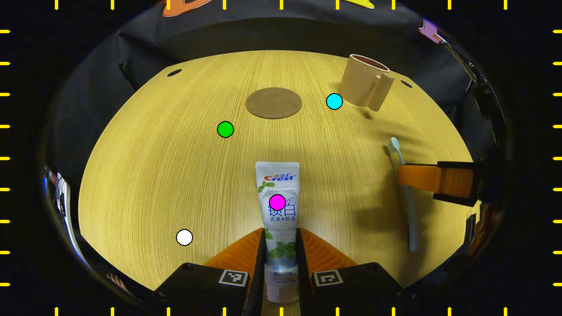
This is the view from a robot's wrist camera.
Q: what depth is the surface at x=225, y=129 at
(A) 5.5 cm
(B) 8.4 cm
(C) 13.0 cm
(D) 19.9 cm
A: D
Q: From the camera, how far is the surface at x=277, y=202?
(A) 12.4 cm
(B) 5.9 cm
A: A
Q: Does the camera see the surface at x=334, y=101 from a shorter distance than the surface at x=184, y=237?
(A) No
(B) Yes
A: A
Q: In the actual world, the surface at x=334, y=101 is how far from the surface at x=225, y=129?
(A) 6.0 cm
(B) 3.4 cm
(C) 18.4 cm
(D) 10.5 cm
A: C
